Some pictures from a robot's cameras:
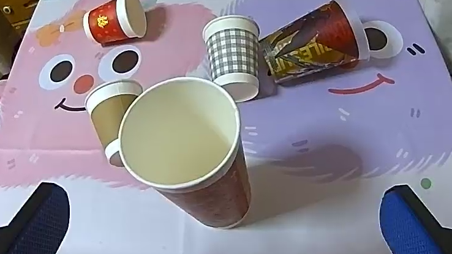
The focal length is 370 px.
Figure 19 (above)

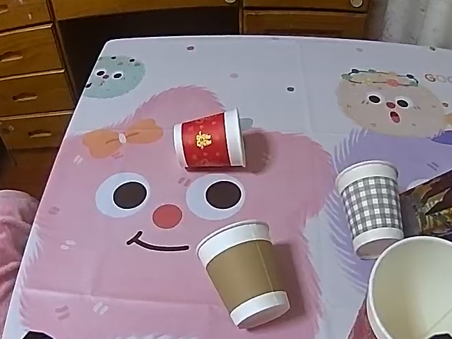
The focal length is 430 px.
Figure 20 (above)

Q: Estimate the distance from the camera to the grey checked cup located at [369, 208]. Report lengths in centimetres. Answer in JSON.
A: {"answer_cm": 43.6}
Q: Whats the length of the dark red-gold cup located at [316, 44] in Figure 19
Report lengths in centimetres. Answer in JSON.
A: {"answer_cm": 12.2}
